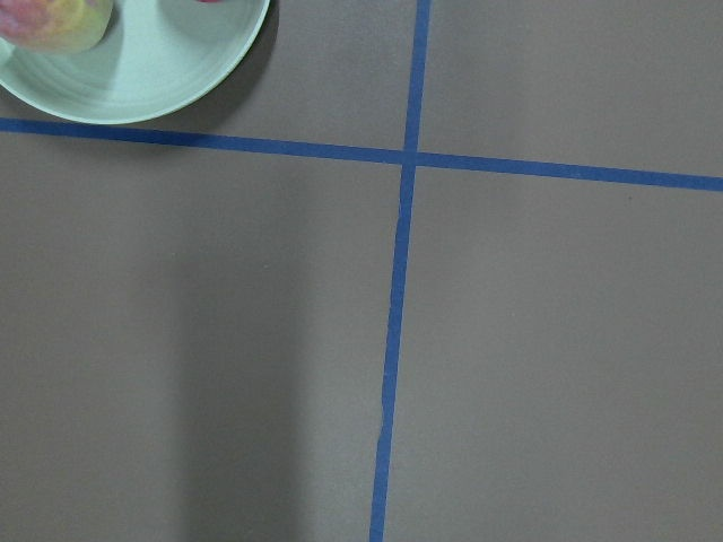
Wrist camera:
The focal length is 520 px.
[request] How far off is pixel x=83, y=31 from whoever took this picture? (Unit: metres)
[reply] 0.338 m
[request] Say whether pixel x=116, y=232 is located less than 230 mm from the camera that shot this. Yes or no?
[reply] No
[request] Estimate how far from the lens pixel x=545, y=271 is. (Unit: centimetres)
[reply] 38.6 cm
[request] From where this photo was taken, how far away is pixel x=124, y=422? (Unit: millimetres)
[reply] 387 mm
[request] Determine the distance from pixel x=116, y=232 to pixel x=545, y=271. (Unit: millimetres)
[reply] 318 mm
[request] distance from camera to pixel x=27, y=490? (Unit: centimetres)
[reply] 38.8 cm
